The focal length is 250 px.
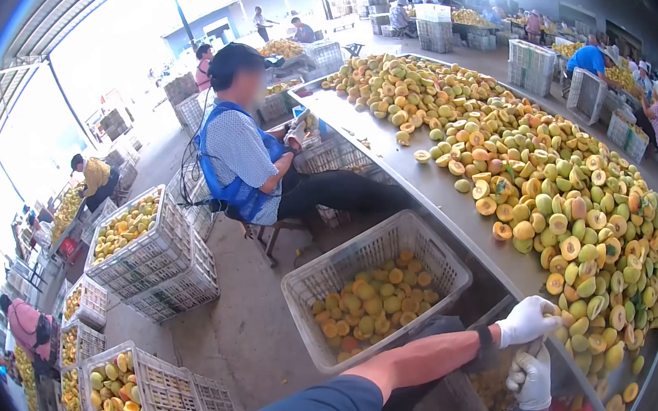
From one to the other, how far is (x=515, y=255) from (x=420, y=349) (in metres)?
0.470

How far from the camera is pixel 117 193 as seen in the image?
1836mm

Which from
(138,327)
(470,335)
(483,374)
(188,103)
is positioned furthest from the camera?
(188,103)

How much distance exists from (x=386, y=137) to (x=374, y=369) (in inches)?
35.49

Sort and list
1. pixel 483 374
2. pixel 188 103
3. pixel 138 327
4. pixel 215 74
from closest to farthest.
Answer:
1. pixel 483 374
2. pixel 215 74
3. pixel 138 327
4. pixel 188 103

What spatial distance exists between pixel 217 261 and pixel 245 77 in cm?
91.7

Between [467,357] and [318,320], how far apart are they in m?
0.634

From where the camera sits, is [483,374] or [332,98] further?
[332,98]

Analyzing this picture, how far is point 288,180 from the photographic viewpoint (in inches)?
37.29

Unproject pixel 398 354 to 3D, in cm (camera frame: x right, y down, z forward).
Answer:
(10.5, 22.7, 31.5)

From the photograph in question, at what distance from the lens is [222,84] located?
0.739 metres

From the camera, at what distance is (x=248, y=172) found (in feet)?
2.670

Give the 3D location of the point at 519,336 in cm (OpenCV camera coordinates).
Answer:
(30.8, 20.9, 26.5)

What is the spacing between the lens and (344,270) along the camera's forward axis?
89.2 cm

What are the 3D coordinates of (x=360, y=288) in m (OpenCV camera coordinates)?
(0.111, 0.293, 0.825)

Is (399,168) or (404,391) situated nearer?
(404,391)

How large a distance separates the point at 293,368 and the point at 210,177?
30.91 inches

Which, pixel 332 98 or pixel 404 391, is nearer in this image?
pixel 404 391

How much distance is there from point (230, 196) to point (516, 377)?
3.296 ft

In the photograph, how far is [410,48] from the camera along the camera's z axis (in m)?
2.668

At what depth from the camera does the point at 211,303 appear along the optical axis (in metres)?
1.019

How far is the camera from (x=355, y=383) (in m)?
0.232

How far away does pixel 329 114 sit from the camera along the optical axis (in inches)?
43.72
